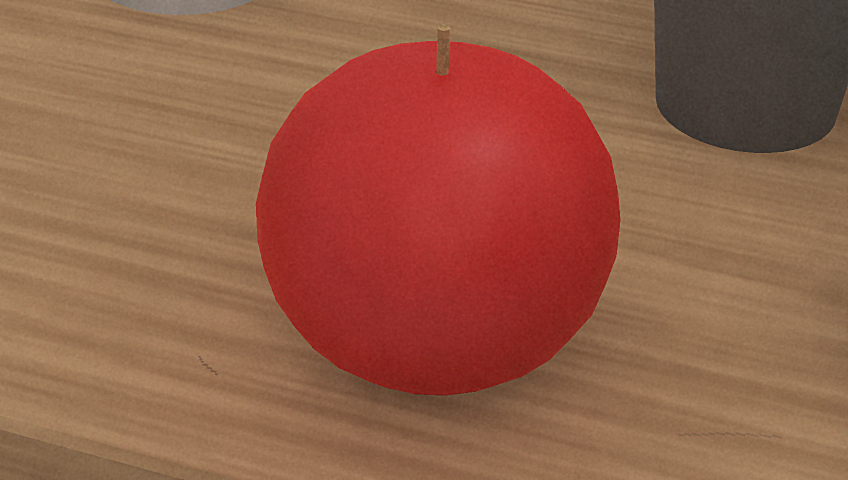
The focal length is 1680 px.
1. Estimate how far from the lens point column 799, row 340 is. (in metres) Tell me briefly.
It's roughly 0.385m from the lens.
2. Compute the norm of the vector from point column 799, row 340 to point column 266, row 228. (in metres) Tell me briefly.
Around 0.128m, point to point.
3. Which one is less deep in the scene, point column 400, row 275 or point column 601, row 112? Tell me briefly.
Point column 400, row 275 is nearer.
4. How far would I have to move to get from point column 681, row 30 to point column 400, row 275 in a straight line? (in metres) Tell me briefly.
Best guess: 0.147m.
